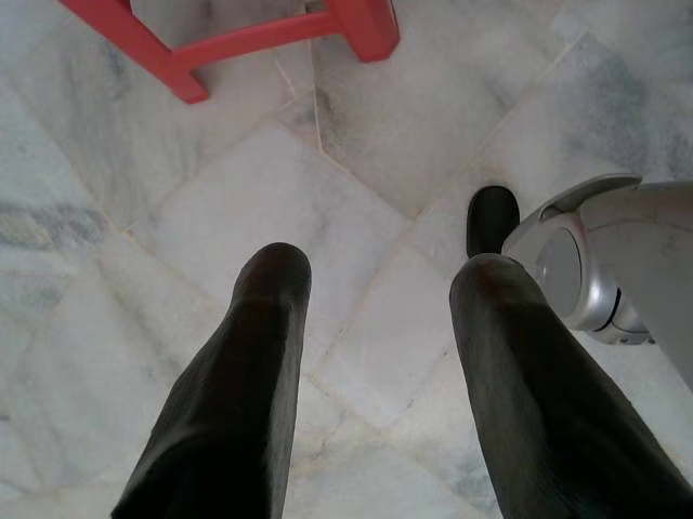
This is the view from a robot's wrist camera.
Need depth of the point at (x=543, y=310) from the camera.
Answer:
About 3.0 inches from the camera.
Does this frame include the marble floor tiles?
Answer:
yes
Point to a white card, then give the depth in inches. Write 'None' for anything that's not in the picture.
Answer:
None
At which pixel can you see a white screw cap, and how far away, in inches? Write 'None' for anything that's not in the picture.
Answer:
None
